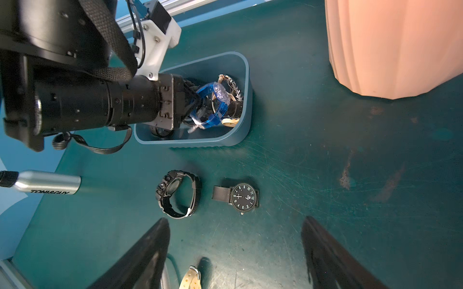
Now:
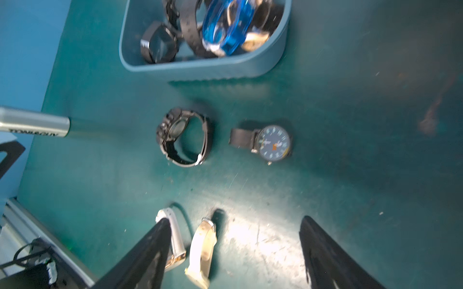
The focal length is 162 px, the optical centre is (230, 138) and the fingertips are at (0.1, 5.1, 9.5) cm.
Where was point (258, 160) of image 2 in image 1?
[234, 211]
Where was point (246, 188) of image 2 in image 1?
[226, 237]
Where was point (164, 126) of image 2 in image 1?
[162, 186]
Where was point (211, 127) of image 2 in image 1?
[199, 184]
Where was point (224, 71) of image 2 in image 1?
[208, 144]
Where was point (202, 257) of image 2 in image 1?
out of view
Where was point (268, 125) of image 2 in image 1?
[239, 183]
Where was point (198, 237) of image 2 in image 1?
[184, 283]
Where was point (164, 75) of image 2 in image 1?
[166, 145]
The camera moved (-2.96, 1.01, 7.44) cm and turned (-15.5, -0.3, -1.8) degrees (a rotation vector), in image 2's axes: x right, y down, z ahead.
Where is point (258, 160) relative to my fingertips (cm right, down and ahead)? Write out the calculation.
Match in image 1: (234, 211)
Lens distortion: small
Without the rotation = (234, 211) rotated by (15.5, 0.3, 1.8) degrees = (233, 163)
Parallax in x = 233 - 258 = -25 px
Pixels from centre = 233 - 230 = 3 px
Depth = (focal length * move right - pixels from centre * move ahead) / parallax = (162 * (-2.96) - 3 * 7.44) / (-25) = (-479.52 - 22.32) / (-25) = -501.84 / (-25) = 20.1 cm
Right of the camera: about 3.4 cm
Down from the camera: about 2.5 cm
Offset = (right, down, depth) - fingertips = (3.4, 2.5, 20.1) - (0.1, 5.1, 9.5) = (3.3, -2.6, 10.6) cm
Between the fingers? no
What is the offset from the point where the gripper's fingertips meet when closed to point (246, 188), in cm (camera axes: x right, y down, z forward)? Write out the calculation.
Match in image 1: (226, 237)
Lens distortion: small
Without the rotation = (226, 237) rotated by (15.5, 0.3, 1.8) degrees = (225, 184)
Parallax in x = 225 - 246 = -21 px
Pixels from centre = 225 - 230 = -5 px
Depth = (focal length * move right - pixels from centre * move ahead) / parallax = (162 * (-2.96) - (-5) * 7.44) / (-21) = (-479.52 - (-37.2)) / (-21) = -442.32 / (-21) = 21.1 cm
Right of the camera: about 2.1 cm
Down from the camera: about 6.1 cm
Offset = (right, down, depth) - fingertips = (2.1, 6.1, 21.1) - (0.1, 5.1, 9.5) = (2.0, 1.0, 11.6) cm
Between the fingers? no
